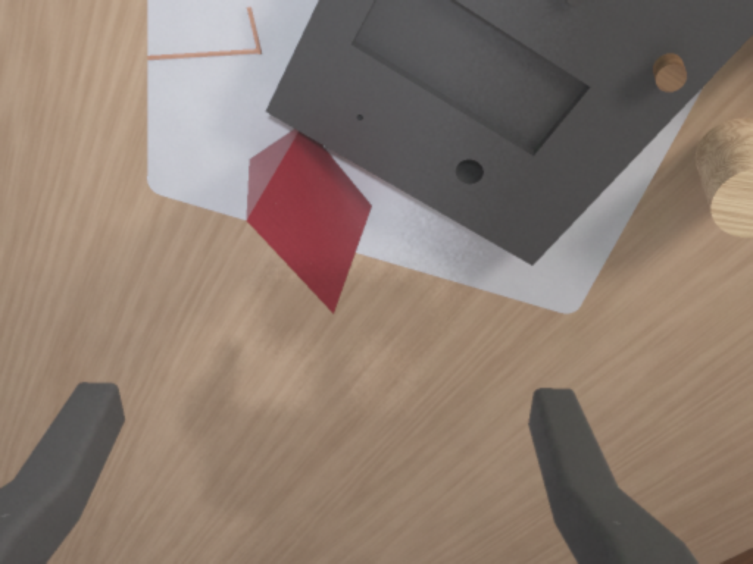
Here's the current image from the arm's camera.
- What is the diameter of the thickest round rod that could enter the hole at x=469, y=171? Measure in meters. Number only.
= 0.02
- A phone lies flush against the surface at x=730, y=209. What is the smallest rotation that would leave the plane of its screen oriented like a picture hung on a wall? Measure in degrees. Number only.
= 90
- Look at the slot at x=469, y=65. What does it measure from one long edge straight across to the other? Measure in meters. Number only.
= 0.05
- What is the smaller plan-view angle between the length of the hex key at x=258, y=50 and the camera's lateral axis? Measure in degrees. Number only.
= 8
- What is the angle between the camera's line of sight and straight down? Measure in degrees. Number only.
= 41
